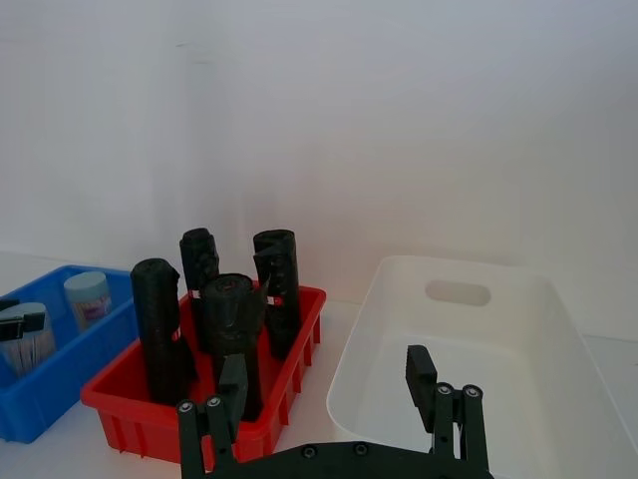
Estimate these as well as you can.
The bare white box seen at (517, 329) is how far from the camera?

It's about 0.487 metres away.

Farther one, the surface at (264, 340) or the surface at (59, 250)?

The surface at (59, 250) is deeper.

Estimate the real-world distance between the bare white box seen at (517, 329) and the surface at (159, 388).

~0.422 metres

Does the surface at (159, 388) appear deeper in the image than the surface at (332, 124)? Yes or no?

No

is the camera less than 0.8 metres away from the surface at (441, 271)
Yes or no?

Yes

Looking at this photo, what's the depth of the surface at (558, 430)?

About 0.351 metres from the camera.

